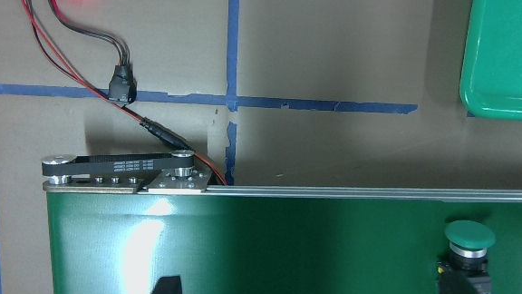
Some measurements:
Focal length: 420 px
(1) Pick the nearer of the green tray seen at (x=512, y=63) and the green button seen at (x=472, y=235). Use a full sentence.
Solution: Between the green tray seen at (x=512, y=63) and the green button seen at (x=472, y=235), the one more in the foreground is the green button.
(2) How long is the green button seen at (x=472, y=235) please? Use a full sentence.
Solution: Physically, the green button seen at (x=472, y=235) is about 3.9 centimetres in length.
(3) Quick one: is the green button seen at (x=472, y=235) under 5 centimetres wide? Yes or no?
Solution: Yes.
